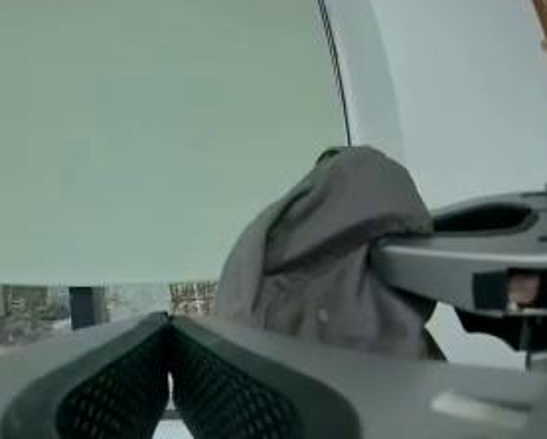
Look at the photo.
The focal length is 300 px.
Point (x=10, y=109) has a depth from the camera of 62.9 centimetres.
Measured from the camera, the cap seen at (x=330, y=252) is 18.0 centimetres away.
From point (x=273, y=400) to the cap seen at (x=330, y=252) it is 11.7 centimetres.
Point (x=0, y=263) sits 65.6 centimetres from the camera.
